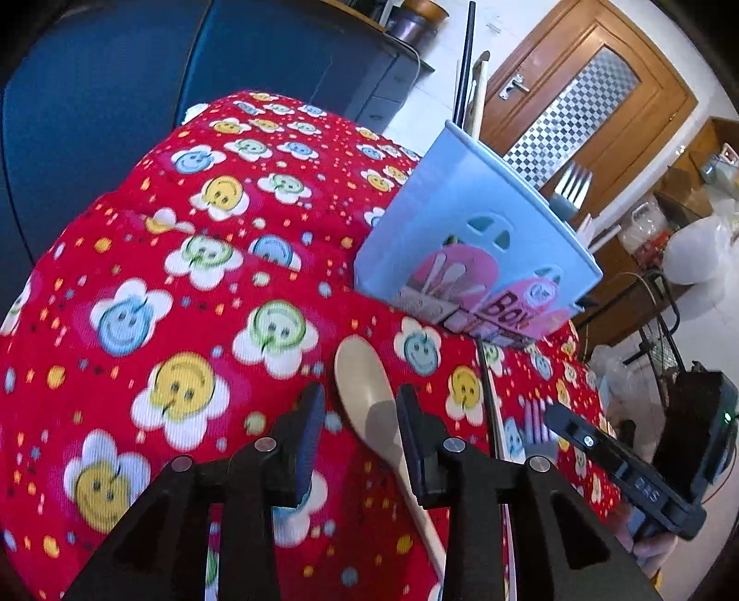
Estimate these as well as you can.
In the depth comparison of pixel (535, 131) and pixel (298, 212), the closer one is pixel (298, 212).
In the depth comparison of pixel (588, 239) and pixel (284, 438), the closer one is pixel (284, 438).
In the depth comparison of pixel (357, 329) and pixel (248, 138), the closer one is pixel (357, 329).
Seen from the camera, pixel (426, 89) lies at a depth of 111.2 centimeters.
